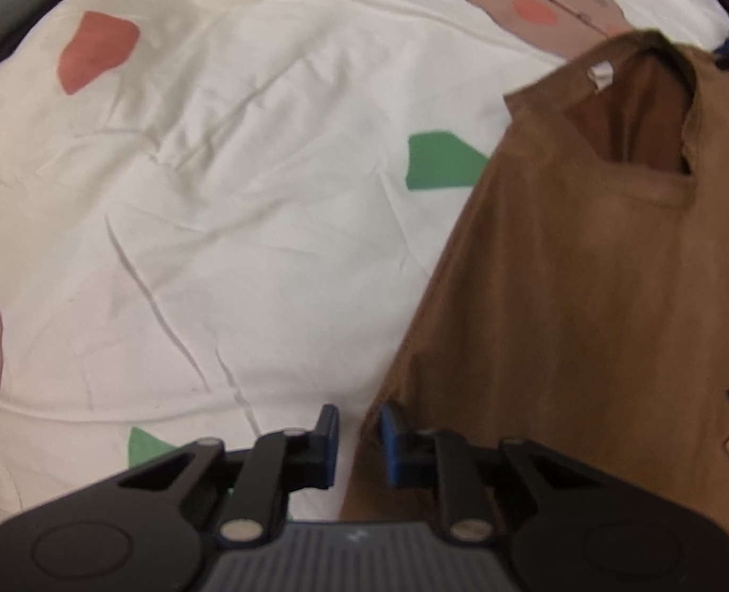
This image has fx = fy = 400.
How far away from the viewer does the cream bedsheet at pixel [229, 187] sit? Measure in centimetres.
18.1 cm
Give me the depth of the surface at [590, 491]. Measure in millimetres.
63 mm
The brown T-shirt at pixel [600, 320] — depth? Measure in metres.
0.153 m
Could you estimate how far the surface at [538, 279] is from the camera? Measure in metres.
0.158 m
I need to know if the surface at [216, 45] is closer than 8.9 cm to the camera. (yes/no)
No
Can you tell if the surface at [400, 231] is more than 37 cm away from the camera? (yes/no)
No
